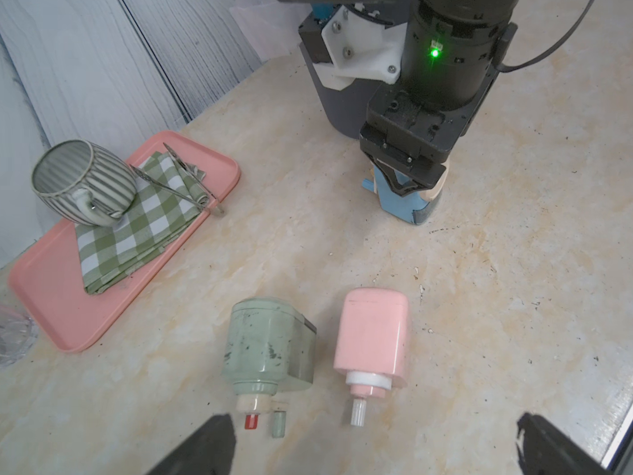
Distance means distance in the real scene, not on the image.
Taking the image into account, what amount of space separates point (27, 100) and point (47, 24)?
152mm

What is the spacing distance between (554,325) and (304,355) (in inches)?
9.35

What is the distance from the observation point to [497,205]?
12.85 inches

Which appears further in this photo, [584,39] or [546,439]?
[584,39]

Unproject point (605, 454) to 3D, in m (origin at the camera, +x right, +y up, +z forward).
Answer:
(0.225, -0.158, 0.189)

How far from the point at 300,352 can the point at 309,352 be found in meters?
0.024

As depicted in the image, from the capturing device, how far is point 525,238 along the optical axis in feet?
0.970

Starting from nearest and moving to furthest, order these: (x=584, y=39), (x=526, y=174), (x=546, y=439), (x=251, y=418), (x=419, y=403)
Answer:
1. (x=546, y=439)
2. (x=419, y=403)
3. (x=251, y=418)
4. (x=526, y=174)
5. (x=584, y=39)

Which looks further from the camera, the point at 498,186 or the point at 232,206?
the point at 232,206

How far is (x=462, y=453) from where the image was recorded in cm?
22.5

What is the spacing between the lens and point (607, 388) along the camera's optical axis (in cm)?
20.7

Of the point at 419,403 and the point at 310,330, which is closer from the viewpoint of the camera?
the point at 419,403

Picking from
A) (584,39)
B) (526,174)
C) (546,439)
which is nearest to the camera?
(546,439)

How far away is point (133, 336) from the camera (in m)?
0.413

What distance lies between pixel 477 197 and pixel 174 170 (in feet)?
1.414

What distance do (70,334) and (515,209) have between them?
1.897 feet

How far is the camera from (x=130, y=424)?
13.93 inches

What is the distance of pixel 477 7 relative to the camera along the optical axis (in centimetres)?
14.6

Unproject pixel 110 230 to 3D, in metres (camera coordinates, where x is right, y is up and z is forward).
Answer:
(-0.280, 0.006, 0.474)

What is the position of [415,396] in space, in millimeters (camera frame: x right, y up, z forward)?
(93, -139, 260)

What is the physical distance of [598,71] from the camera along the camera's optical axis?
1.223 ft

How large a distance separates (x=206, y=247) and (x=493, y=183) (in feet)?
1.282

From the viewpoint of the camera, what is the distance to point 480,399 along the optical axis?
9.40 inches
